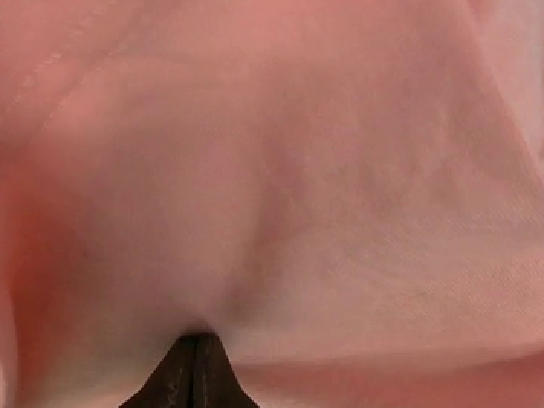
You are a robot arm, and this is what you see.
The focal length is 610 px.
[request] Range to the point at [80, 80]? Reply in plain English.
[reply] The distance between the lens and the point at [80, 80] is 11.5 cm.
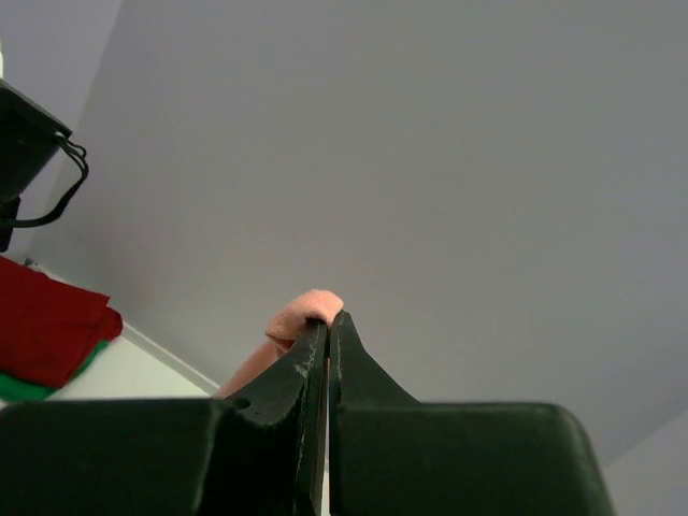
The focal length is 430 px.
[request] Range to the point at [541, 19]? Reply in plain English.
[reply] The distance between the lens and the point at [541, 19] is 59.4 cm.
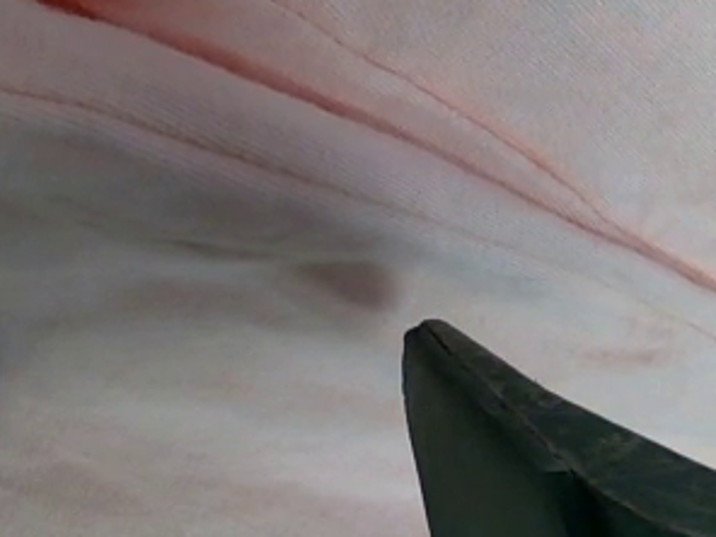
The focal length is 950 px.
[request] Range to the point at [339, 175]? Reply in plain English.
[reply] The distance between the lens and the point at [339, 175] is 13.6 cm.
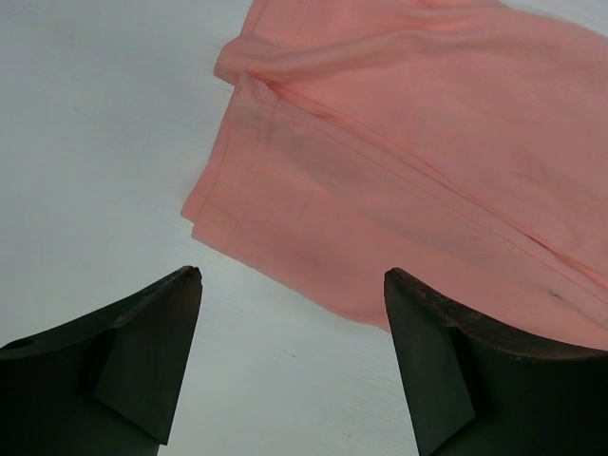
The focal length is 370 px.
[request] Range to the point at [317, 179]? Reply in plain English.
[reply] The distance between the lens and the point at [317, 179] is 24.0 cm.
